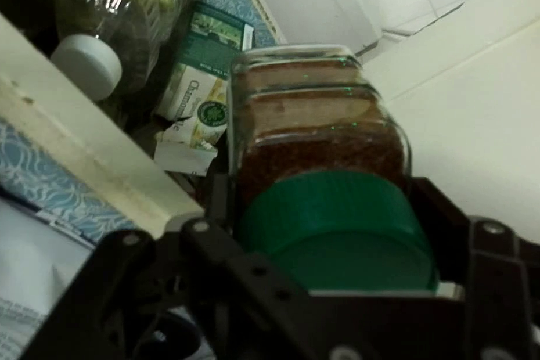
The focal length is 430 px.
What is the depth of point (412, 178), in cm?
15.5
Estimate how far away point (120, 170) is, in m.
0.176
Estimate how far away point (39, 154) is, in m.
0.168
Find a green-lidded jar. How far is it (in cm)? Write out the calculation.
Location: (319, 153)
Opposite edges: (236, 178), (410, 163)
Apparent size = sqrt((410 - 236)**2 + (178 - 163)**2) = 175 px
True size ~ 6.1 cm
Distance = focal length * true size / apparent size = 430 * 6.1 / 175 = 15.0 cm
